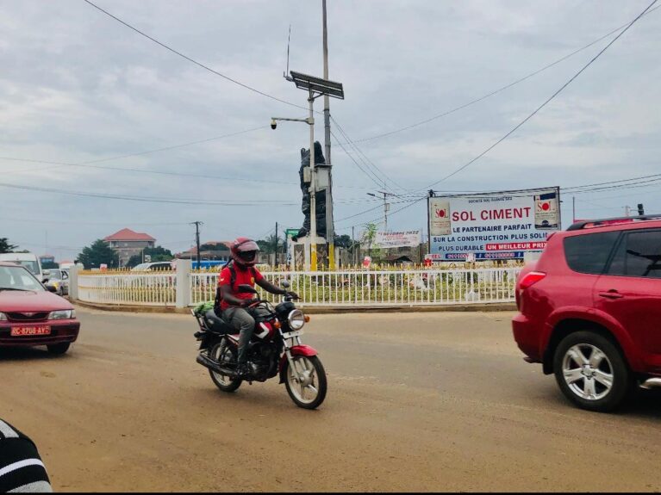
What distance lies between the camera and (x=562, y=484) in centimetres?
367

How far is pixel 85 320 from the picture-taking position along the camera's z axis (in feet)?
48.8

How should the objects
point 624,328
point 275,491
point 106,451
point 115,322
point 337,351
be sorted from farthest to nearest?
point 115,322
point 337,351
point 624,328
point 106,451
point 275,491

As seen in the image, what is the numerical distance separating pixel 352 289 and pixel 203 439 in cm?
1048

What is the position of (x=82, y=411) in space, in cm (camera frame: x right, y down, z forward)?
(-233, 154, 553)

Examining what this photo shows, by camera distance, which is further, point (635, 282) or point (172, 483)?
point (635, 282)

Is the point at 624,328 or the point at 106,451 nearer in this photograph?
the point at 106,451

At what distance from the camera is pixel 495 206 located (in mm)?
19199

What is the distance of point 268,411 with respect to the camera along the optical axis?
220 inches

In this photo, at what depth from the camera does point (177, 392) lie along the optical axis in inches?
250

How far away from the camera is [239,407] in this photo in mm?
5778

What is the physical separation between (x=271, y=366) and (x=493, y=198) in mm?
14884

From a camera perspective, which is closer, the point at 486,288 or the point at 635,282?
the point at 635,282

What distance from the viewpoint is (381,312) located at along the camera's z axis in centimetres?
1466

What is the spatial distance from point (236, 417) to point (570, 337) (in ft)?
10.5

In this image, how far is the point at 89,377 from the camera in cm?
717

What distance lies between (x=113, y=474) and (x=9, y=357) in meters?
5.87

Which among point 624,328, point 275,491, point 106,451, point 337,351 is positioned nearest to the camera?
point 275,491

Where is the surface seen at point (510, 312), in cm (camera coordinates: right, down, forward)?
(435, 158, 1423)

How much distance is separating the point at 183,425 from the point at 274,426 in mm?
781

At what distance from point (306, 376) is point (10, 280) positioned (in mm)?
6021

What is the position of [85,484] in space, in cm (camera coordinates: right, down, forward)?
(-119, 115, 286)

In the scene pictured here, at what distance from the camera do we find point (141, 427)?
4958mm
